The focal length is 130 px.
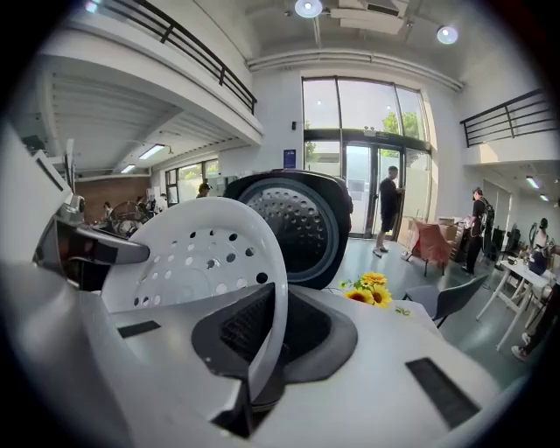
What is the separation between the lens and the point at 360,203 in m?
2.940

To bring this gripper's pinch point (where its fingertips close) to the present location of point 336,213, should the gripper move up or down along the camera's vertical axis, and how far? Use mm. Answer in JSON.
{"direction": "up", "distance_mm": 67}

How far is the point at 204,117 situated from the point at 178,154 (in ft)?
10.242

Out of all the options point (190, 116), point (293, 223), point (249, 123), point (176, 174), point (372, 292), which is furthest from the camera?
point (176, 174)

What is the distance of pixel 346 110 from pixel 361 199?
2262 millimetres

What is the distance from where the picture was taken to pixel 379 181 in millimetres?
2686

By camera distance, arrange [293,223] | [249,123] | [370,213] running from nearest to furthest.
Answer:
1. [293,223]
2. [249,123]
3. [370,213]

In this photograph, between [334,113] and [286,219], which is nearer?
[286,219]

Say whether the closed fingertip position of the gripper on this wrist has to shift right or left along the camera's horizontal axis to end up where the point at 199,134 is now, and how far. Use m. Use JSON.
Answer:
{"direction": "left", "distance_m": 1.906}

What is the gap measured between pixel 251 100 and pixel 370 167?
11.111 ft

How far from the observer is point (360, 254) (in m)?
2.324

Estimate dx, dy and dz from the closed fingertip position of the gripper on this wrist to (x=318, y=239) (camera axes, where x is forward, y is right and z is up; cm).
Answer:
(13.3, 8.0, 2.0)

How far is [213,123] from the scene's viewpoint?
2153 mm

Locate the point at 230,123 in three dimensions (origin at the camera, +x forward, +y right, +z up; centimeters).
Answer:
(187.6, -83.9, 166.1)

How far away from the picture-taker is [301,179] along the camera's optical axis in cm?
21.2

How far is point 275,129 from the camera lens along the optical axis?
2.855m

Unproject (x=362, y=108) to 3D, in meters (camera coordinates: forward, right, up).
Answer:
(2.366, 2.054, 2.794)

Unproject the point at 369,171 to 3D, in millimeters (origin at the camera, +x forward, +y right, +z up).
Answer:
(2711, 2151, 1185)

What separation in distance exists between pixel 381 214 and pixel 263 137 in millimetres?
3180

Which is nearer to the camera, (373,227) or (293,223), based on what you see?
(293,223)

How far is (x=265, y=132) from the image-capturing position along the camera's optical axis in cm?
292.9

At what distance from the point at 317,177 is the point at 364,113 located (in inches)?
155.77

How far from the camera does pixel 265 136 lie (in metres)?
2.952

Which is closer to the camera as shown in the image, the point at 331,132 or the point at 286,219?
the point at 286,219

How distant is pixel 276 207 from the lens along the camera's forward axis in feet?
0.839

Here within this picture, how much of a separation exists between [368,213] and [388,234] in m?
0.790

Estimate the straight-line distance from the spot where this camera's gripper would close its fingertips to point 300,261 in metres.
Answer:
0.168
